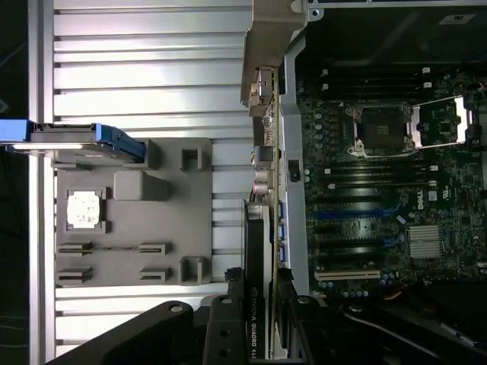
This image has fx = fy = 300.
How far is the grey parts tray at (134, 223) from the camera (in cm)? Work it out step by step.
Actual span ≈ 21.6 cm
Edge pixels: (57, 212), (210, 211)
Apparent span = √((210 - 57)² + (212 - 211)²) = 153 px
Distance = focal length × actual span / apparent span = 300 × 21.6 / 153 = 42.4 cm
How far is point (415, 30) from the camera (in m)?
0.336
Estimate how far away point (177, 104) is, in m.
0.438
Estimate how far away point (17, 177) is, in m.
1.237
